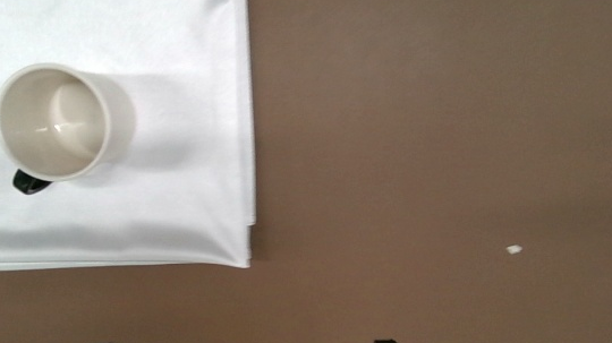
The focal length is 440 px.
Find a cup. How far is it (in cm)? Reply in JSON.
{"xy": [64, 118], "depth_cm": 43.3}
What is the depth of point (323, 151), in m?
0.439
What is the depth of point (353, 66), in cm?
42.1
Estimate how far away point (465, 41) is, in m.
0.416
